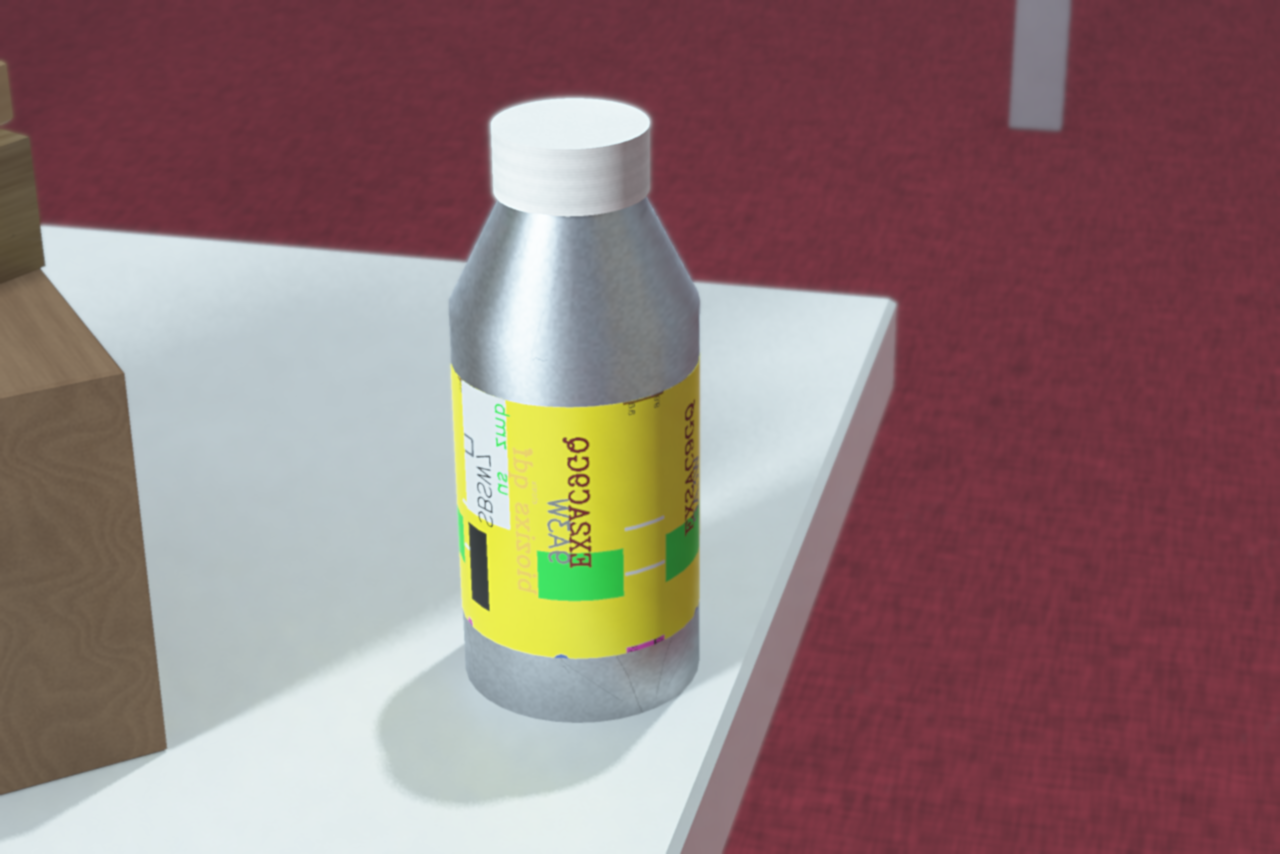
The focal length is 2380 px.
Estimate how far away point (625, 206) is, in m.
0.44
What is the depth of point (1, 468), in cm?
42.7
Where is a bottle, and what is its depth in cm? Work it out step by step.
Position in the image: (577, 425)
Edges: (570, 98), (581, 722)
Size in the image = √((581 - 570)² + (722 - 98)²) = 624 px
Real size ≈ 12.3 cm
Depth = focal length · real size / size in the image = 2380 · 12.3 / 624 = 46.9 cm
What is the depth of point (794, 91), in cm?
333.5
